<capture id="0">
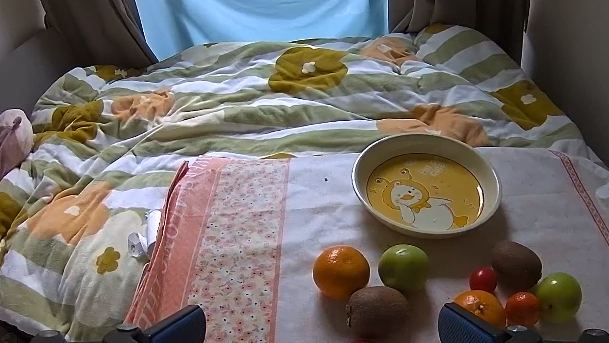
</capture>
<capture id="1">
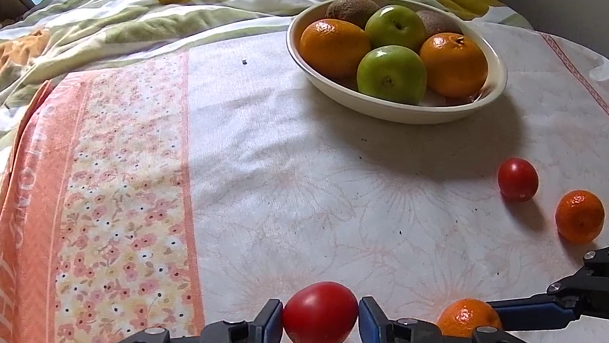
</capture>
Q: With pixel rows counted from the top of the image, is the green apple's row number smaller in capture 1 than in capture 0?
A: yes
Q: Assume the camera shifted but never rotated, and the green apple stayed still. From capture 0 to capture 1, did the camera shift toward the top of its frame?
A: no
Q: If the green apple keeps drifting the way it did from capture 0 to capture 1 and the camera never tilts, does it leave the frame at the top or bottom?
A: top
